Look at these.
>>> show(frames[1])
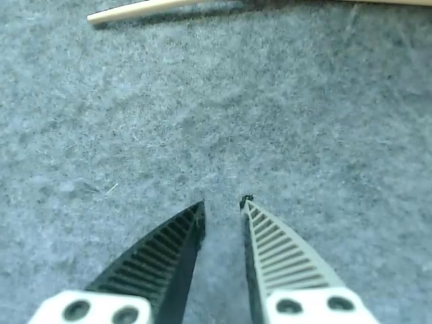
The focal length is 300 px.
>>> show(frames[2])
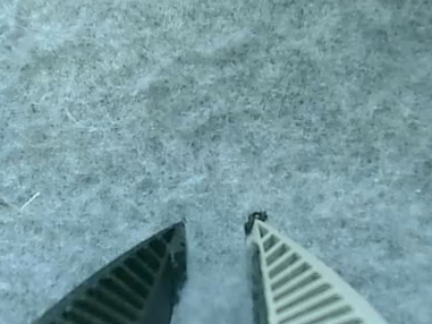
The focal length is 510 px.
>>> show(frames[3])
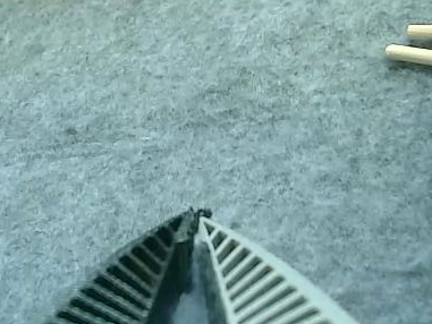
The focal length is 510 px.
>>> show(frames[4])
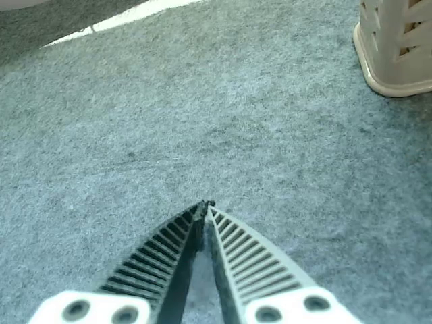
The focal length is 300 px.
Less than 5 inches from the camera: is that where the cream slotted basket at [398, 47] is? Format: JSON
{"answer": false}
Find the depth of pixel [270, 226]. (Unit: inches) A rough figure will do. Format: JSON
{"answer_in": 7}
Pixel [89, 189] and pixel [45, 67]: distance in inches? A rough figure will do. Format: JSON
{"answer_in": 8}
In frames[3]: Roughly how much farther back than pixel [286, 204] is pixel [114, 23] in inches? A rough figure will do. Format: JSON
{"answer_in": 3}
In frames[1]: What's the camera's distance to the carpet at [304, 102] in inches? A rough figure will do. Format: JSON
{"answer_in": 5}
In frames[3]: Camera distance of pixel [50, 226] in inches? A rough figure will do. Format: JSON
{"answer_in": 9}
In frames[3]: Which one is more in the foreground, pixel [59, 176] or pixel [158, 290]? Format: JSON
{"answer": "pixel [158, 290]"}
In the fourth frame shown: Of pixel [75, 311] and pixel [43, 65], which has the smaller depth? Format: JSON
{"answer": "pixel [75, 311]"}
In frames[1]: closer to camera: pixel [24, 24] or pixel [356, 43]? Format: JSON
{"answer": "pixel [356, 43]"}
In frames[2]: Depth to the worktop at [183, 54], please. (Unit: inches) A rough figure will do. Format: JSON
{"answer_in": 6}
